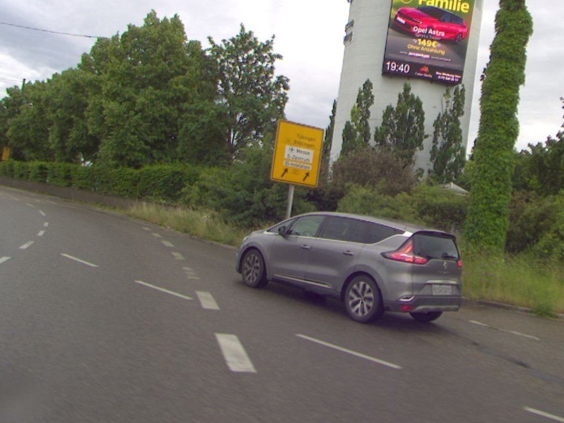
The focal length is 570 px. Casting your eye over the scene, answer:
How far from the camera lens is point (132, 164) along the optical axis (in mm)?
38289

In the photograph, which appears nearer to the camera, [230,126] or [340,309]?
[340,309]

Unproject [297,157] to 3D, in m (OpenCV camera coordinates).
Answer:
(0.57, -1.78, 19.61)

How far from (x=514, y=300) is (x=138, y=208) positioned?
2064cm

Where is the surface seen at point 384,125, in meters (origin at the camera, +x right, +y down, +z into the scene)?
(9.88, -7.98, 53.93)

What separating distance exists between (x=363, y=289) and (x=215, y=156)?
26.4 meters

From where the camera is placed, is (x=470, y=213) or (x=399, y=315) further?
(x=470, y=213)

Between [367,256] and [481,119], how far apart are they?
10.5 metres

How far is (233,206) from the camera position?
20.4m

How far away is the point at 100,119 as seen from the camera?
40968 mm

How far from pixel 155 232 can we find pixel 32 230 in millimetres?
6427

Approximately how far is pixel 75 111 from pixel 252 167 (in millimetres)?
31017

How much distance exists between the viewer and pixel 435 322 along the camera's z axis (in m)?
9.66

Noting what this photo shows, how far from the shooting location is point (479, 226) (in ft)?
55.7

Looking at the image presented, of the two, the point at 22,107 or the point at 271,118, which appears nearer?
the point at 271,118

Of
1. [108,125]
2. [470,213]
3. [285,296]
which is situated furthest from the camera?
[108,125]

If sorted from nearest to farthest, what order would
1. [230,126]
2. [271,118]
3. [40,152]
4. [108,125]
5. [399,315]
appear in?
[399,315] → [271,118] → [230,126] → [108,125] → [40,152]

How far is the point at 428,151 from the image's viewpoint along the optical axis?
5850 cm

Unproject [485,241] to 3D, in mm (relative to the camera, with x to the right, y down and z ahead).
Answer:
(6203, 893, 16878)

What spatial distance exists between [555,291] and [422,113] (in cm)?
4215

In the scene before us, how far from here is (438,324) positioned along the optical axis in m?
9.61

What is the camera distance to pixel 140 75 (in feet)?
129

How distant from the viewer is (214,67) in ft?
109
